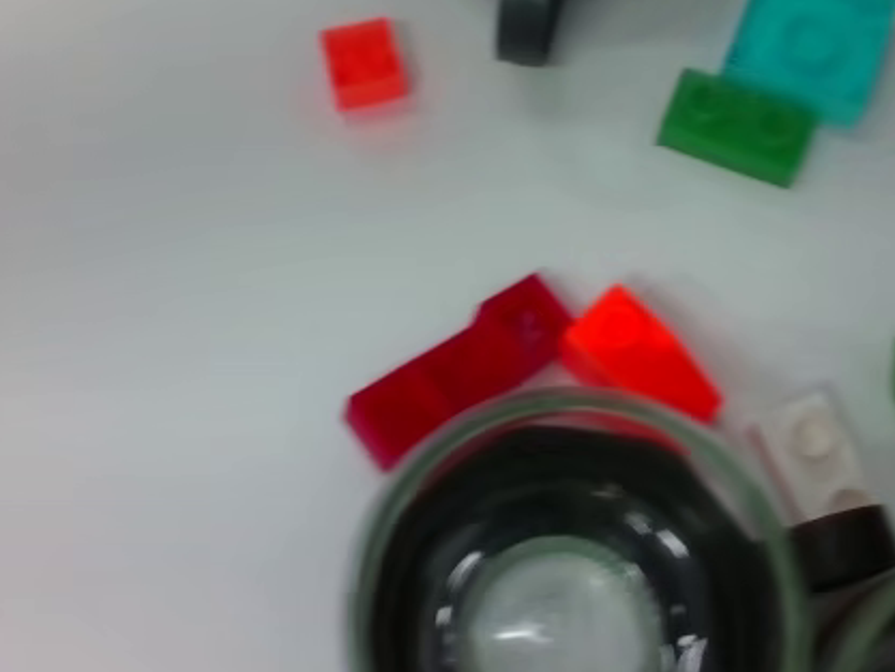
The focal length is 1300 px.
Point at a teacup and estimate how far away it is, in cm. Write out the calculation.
Location: (563, 619)
Edges: (353, 594), (808, 594)
Span in pixels = 808 - 353 = 455 px
Real span ≈ 8.3 cm
Depth = focal length × real span / span in pixels = 1300 × 8.3 / 455 = 23.7 cm
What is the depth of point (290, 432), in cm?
26.9
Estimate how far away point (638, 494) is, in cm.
25.1
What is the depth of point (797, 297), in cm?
28.3
